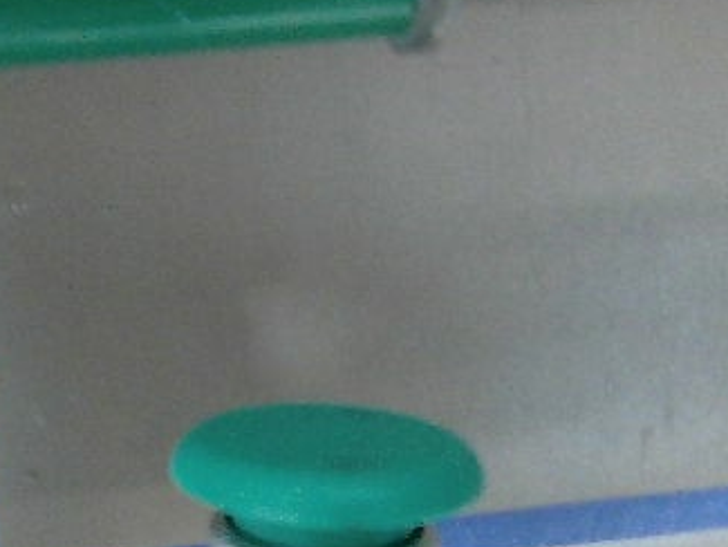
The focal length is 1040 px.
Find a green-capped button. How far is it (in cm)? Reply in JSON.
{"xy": [312, 478], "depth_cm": 12.9}
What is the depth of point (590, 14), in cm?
22.0
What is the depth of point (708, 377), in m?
0.236
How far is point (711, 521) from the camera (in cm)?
24.1
